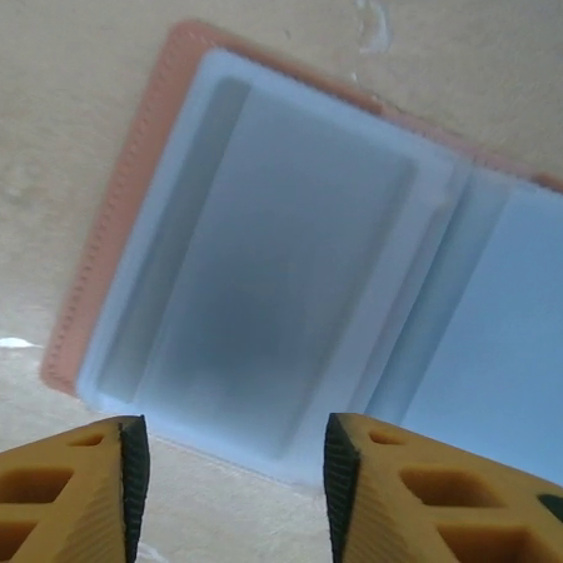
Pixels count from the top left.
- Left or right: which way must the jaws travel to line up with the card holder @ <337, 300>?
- right
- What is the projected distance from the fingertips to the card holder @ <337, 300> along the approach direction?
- approximately 4.8 cm
